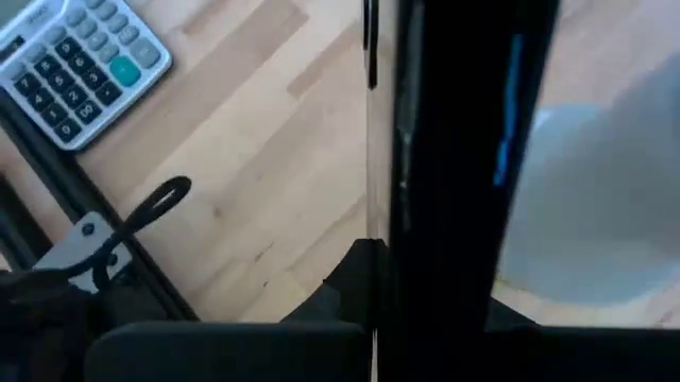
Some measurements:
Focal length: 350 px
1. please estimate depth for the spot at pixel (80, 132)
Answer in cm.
It's about 25.5 centimetres away.
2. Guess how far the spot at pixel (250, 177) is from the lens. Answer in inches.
The camera is 10.0 inches from the spot at pixel (250, 177).
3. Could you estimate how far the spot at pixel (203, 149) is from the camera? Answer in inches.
10.2 inches, roughly.
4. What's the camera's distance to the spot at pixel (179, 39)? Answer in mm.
Approximately 272 millimetres.
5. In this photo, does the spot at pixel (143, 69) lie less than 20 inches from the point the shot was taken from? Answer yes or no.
Yes
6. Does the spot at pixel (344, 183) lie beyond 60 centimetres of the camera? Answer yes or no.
No
